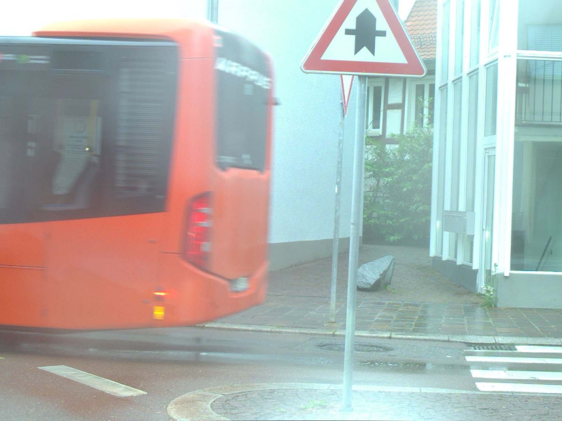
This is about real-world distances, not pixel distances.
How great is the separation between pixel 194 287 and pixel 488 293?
26.5 feet

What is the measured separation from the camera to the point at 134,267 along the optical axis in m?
10.3

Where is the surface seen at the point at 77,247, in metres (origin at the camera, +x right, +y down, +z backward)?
(-1.76, 0.32, -10.46)

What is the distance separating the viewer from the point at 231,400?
8576 millimetres

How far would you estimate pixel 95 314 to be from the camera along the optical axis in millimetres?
10417

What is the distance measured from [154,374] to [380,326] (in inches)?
192

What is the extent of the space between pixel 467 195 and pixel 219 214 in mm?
10259

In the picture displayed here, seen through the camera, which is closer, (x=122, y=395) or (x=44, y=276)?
(x=122, y=395)

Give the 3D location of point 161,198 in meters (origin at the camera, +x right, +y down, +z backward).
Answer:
(-1.03, -0.10, -10.34)

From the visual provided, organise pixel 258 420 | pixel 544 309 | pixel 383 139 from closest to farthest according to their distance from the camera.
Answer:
pixel 258 420 → pixel 544 309 → pixel 383 139

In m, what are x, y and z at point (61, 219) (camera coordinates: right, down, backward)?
(-1.90, 0.07, -10.47)

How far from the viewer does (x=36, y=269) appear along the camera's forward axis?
34.6 feet

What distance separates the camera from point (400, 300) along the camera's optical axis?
1691 centimetres

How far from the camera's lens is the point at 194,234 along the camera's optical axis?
33.6 ft

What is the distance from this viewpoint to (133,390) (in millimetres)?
10416

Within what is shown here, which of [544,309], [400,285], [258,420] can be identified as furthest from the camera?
[400,285]

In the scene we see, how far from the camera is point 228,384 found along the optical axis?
9589 millimetres

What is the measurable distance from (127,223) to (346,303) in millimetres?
6418

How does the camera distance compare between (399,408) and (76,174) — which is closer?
(399,408)

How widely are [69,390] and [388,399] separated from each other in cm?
265

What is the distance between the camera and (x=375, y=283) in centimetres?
1747

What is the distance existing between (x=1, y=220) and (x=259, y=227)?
2260 mm
